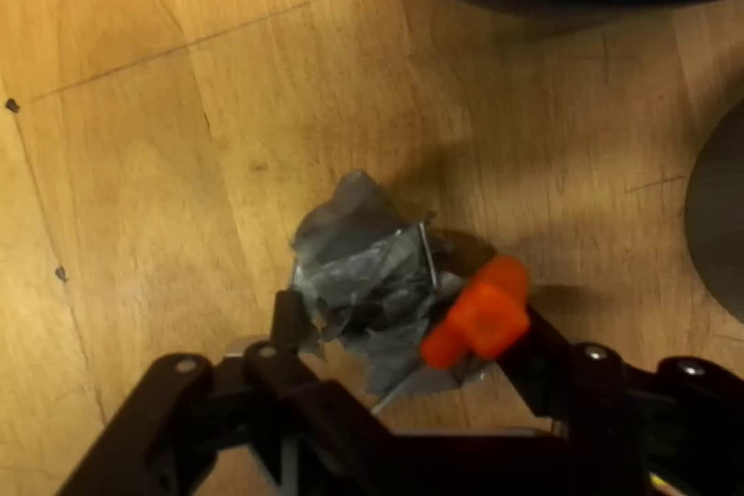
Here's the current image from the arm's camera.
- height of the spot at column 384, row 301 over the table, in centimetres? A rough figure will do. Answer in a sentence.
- Relative to the table, the height of the spot at column 384, row 301 is 3 centimetres.
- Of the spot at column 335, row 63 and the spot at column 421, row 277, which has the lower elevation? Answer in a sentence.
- Of the spot at column 335, row 63 and the spot at column 421, row 277, the spot at column 335, row 63 is lower.
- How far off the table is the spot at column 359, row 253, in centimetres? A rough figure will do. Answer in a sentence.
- Relative to the table, the height of the spot at column 359, row 253 is 3 centimetres.
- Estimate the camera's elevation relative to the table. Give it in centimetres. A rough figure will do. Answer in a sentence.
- The lens's height over the table is 18 centimetres.
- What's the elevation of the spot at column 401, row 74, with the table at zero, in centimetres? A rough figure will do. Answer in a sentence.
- The spot at column 401, row 74 is 0 centimetres above the table.
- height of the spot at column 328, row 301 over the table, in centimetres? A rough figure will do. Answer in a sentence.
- The spot at column 328, row 301 is 3 centimetres above the table.
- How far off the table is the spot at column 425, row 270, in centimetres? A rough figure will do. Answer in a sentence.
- The spot at column 425, row 270 is 3 centimetres above the table.
